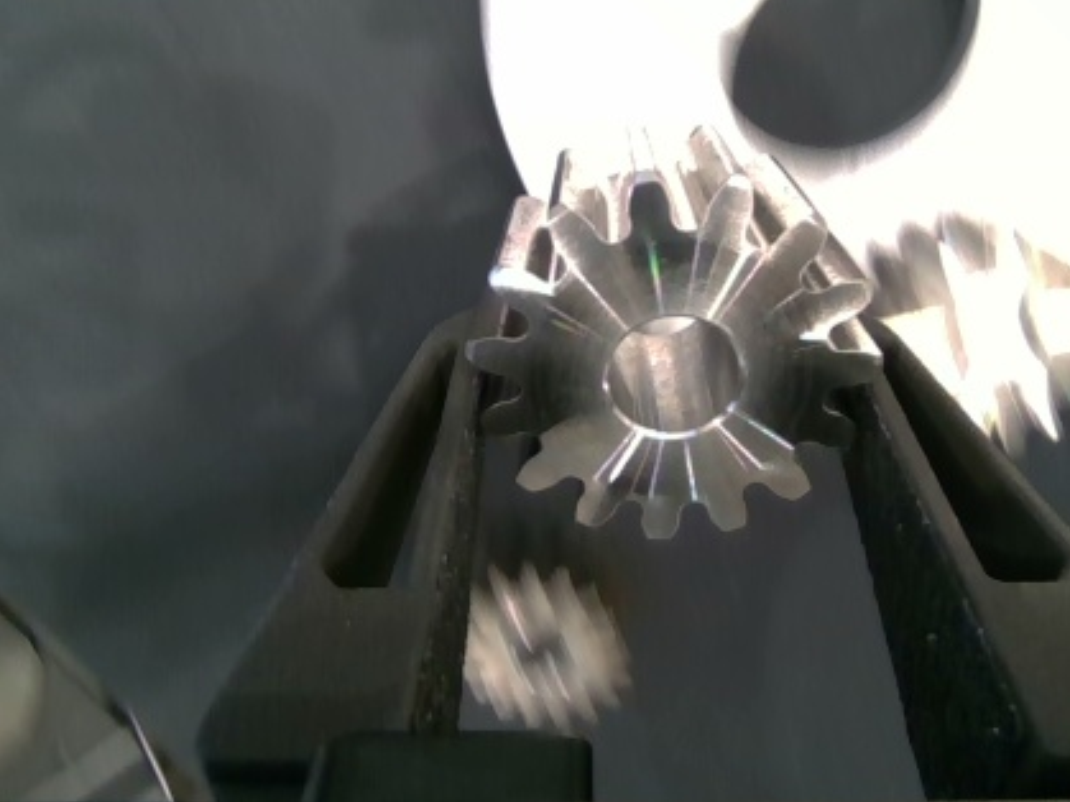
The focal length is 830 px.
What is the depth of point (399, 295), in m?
0.189
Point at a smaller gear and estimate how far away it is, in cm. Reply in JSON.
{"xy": [547, 660], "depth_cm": 20.6}
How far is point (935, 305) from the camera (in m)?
0.154
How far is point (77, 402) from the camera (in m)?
0.202
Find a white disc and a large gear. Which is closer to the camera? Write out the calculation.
White disc: pixel (1045, 149), depth ~ 16.7 cm
Large gear: pixel (683, 284), depth ~ 9.6 cm
Comparison: 9.6 < 16.7
Closer: large gear
